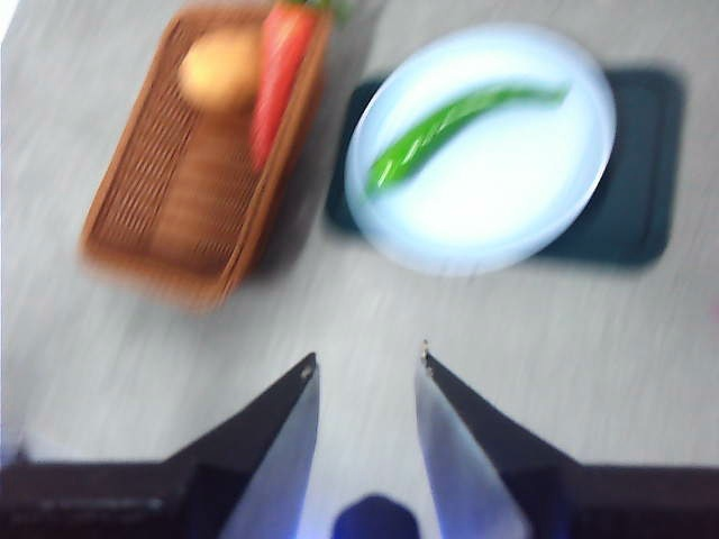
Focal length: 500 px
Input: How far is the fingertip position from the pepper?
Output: Distance is 305 millimetres.
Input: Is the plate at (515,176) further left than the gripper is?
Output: No.
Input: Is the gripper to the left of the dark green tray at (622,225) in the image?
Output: Yes.
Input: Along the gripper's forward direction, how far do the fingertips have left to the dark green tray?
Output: Approximately 235 millimetres.
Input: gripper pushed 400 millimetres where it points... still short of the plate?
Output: No.
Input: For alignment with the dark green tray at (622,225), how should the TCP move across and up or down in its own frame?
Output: Shift 176 millimetres to the right and 28 millimetres down.
